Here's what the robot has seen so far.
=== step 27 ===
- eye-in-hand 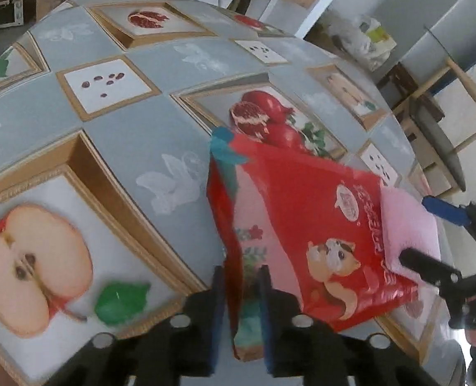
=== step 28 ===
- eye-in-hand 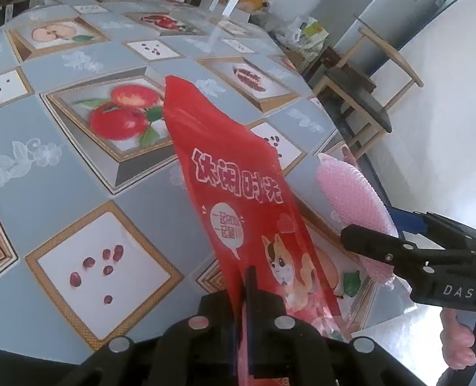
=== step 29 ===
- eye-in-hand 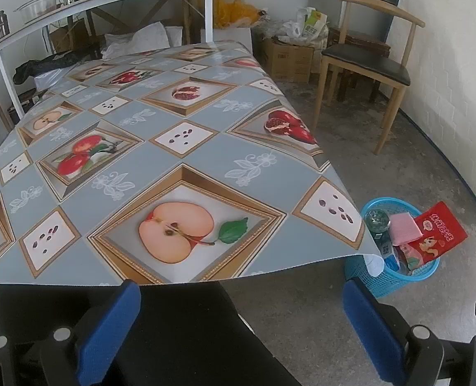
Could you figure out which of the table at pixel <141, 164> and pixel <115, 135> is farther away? pixel <115, 135>
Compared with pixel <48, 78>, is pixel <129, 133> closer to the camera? yes
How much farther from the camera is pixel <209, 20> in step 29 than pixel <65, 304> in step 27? 0.787 meters
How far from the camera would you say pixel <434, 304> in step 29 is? 0.580 meters
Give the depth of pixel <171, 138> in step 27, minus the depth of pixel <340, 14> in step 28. -1.358 meters
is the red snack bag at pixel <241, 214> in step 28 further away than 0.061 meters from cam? yes
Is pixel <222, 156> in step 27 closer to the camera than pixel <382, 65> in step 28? yes
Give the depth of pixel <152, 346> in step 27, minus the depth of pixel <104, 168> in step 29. -0.217 meters
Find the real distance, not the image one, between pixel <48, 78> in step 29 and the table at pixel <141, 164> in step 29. 1.295 meters
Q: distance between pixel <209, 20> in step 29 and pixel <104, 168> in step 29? 0.917 meters
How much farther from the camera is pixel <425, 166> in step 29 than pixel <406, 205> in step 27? 0.864 meters
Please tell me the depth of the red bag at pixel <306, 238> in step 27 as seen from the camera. 0.154 meters
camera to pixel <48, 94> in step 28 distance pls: 0.166 meters
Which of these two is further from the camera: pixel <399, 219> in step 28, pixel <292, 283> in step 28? pixel <399, 219> in step 28
